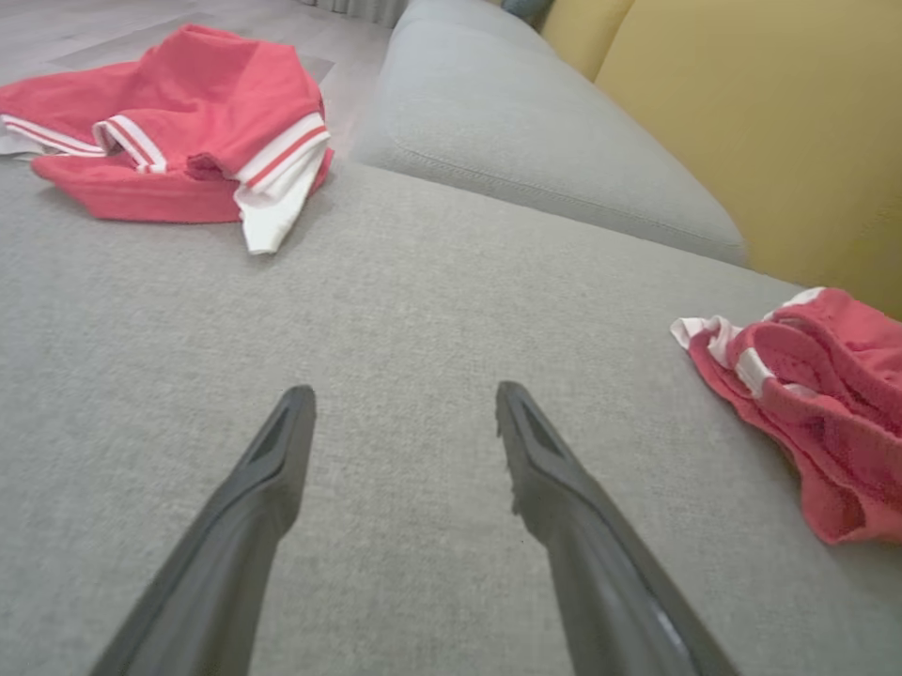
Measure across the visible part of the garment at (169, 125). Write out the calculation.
Actual size ~ 21.9 cm
Endpoints: (2, 87), (329, 163)
Size in pixels = sqrt((329 - 2)**2 + (163 - 87)**2) = 336 px
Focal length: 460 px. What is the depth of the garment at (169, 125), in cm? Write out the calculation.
Depth = focal length * actual size / size in pixels = 460 * 21.9 / 336 = 30.0 cm
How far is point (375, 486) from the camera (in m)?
0.16
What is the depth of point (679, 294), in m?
0.32
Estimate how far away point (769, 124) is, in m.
0.69
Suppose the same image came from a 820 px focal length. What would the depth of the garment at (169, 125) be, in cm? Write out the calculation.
Depth = focal length * actual size / size in pixels = 820 * 21.9 / 336 = 53.4 cm
